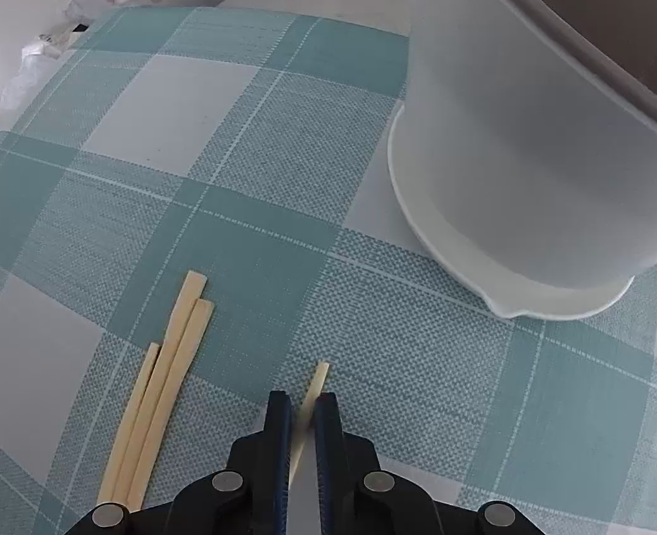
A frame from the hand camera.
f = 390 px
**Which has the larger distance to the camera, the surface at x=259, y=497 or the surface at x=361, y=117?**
surface at x=361, y=117

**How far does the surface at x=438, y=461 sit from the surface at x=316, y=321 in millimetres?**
61

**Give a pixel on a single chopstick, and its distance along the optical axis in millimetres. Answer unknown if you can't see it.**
x=317, y=378, 118 millimeters

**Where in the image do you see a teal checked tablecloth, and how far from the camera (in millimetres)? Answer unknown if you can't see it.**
x=230, y=193, 142 millimeters

